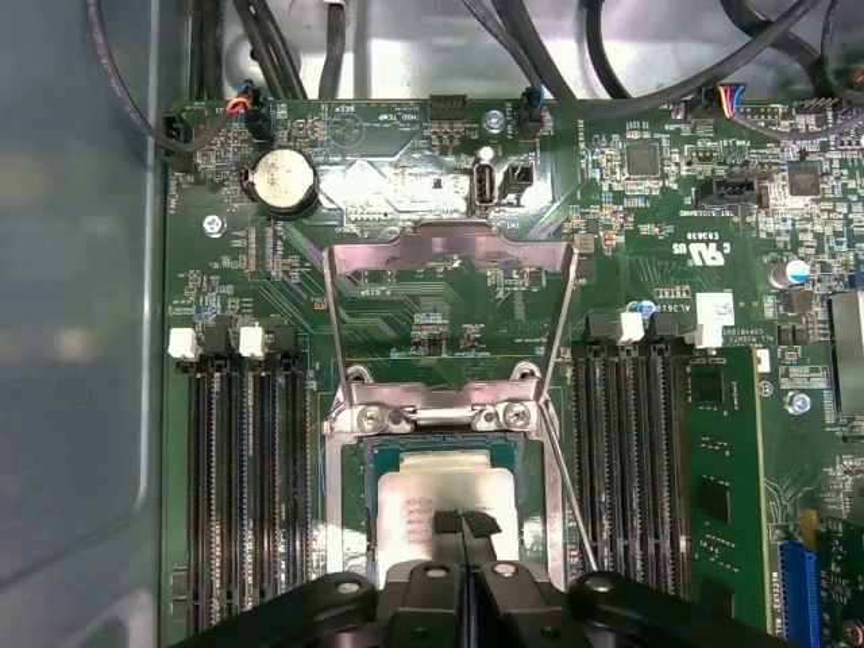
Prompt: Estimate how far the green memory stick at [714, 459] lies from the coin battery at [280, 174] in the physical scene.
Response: 16.2 centimetres.

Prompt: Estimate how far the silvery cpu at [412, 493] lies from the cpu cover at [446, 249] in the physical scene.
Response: 7.9 centimetres.

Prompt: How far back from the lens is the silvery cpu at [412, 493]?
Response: 16.5 centimetres.

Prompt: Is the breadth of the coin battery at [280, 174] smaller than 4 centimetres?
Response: Yep.

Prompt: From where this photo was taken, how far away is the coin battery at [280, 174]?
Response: 17.4 centimetres.

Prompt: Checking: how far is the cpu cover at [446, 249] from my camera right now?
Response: 17.9 centimetres.

